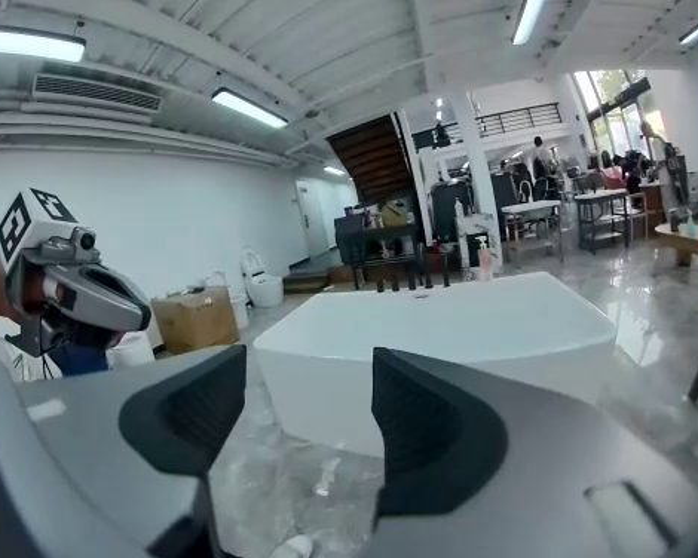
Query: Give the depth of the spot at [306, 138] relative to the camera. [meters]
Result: 3.710 meters
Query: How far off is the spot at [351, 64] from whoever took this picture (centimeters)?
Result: 193.1 centimeters
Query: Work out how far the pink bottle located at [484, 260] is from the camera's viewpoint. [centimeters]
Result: 119.8 centimeters
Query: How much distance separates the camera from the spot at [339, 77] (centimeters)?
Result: 215.2 centimeters
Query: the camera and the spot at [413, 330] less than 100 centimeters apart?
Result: no
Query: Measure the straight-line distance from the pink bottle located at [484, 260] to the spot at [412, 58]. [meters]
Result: 2.700 meters
